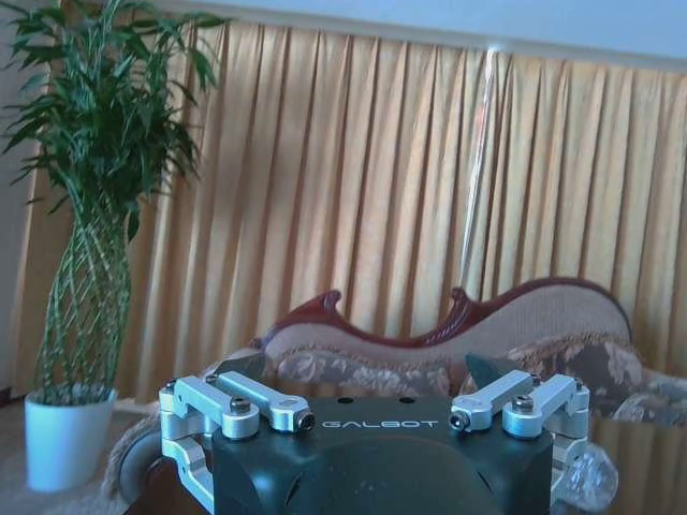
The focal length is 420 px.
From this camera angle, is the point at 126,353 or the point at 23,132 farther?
the point at 126,353

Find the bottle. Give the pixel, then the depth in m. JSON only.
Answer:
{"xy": [589, 476], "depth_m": 0.404}

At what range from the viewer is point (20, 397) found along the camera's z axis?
2.384 metres

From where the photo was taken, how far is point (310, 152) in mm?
2451

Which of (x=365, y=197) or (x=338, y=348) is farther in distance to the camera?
(x=365, y=197)

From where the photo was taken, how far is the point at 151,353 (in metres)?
2.411

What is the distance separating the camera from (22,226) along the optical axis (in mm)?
2364

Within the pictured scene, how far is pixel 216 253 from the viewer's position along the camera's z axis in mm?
2455

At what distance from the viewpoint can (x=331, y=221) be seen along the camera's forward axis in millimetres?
2451

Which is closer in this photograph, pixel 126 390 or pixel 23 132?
pixel 23 132

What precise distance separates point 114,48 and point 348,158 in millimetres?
1242

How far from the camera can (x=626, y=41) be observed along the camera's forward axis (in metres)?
2.100

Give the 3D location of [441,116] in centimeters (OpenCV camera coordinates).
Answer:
(56.0, -85.2, 244.2)

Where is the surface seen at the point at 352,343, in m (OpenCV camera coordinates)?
(0.033, 0.350, 1.837)

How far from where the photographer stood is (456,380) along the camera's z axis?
170.4cm

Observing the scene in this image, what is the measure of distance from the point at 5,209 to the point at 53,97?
3.298 ft

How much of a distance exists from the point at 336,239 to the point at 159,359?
1237 millimetres

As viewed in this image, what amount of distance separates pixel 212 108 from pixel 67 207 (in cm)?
99.8
